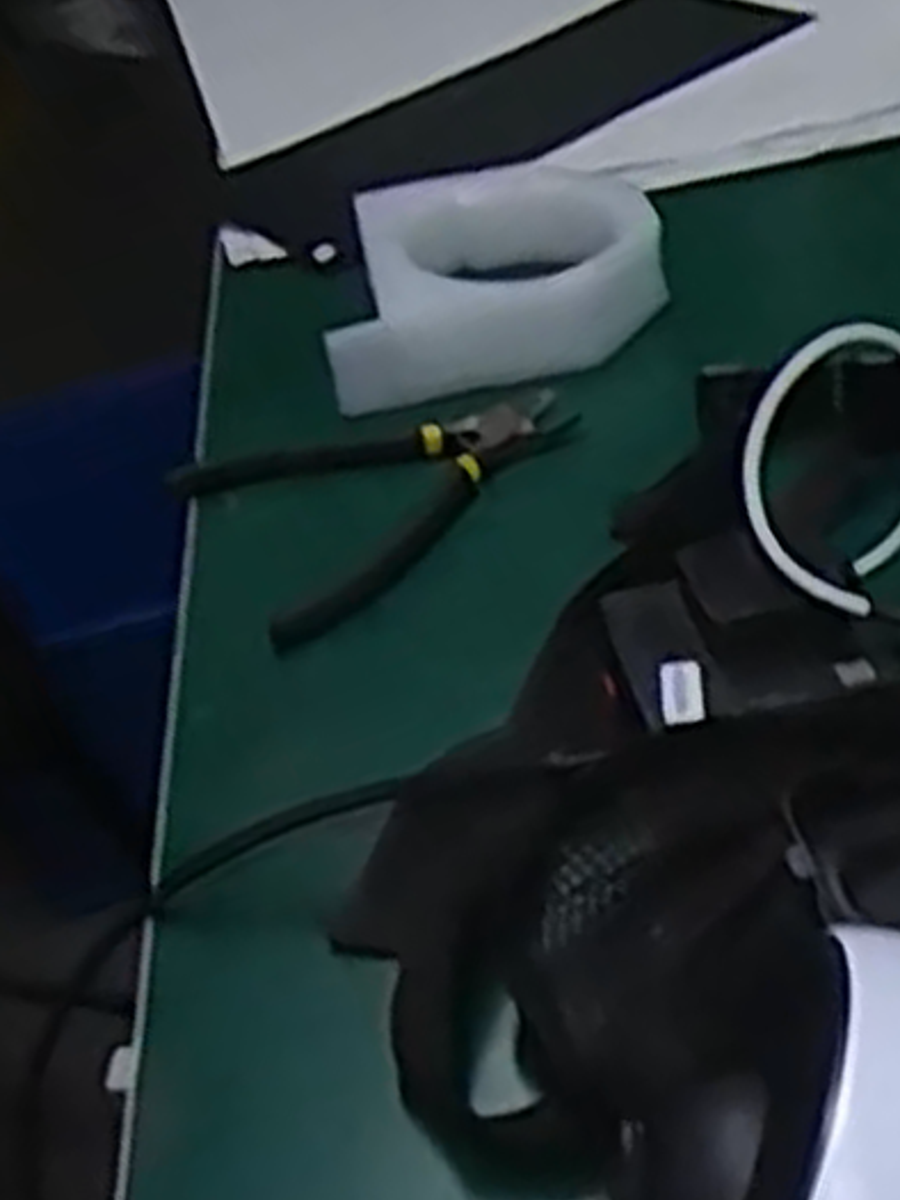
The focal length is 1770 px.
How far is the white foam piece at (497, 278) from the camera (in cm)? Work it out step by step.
Edges: (324, 334), (663, 267)
Physical span across the line of sight ≈ 13.7 cm
Apparent span = √((663 - 324)² + (334 - 267)²) = 346 px
Depth = focal length × physical span / apparent span = 1770 × 13.7 / 346 = 70.1 cm
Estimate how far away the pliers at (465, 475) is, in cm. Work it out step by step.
Edges: (269, 626), (572, 431)
Physical span across the line of sight ≈ 12.7 cm
Apparent span = √((572 - 269)² + (626 - 431)²) = 360 px
Depth = focal length × physical span / apparent span = 1770 × 12.7 / 360 = 62.4 cm
